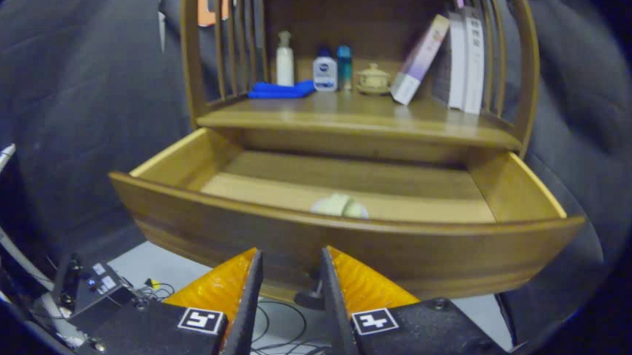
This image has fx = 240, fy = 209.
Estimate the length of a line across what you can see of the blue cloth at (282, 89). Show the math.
Real span ≈ 16.1 cm
Edge pixels: (249, 91), (314, 88)
Span in the image = √((314 − 249)² + (91 − 88)²) = 65 px
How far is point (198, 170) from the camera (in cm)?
38.4
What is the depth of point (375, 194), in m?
0.36
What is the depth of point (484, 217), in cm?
26.7
